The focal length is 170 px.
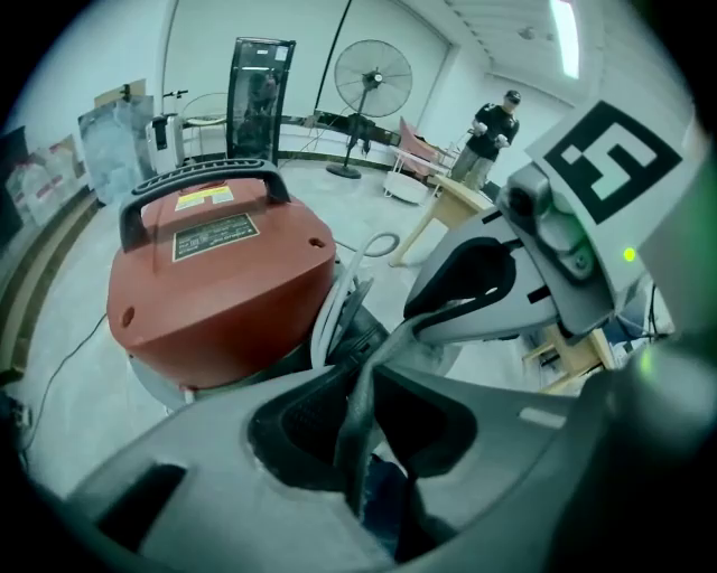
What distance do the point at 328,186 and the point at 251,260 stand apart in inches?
59.74

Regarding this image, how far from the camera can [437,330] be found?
0.11 meters

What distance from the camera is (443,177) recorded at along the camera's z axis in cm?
59.0

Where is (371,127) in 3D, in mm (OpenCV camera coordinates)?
(196, -2149, 1855)

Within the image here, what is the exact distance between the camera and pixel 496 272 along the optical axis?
0.405ft

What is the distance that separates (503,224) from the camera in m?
0.09

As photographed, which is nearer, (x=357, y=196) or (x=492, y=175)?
(x=357, y=196)

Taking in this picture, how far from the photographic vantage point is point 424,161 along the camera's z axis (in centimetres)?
118.2

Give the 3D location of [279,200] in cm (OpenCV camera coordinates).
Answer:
(-7.3, -7.5, 14.1)

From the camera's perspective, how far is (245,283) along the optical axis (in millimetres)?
77

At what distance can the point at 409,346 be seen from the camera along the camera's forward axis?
12.2cm

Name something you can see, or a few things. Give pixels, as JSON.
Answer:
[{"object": "standing fan", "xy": [374, 78]}, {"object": "bag", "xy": [362, 404]}]

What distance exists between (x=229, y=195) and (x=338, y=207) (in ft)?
3.55

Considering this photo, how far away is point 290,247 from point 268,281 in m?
0.03

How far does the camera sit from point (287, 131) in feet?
4.75

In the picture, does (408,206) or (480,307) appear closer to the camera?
(480,307)

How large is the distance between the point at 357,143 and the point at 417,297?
8.685ft

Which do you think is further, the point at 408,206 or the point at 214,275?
the point at 408,206
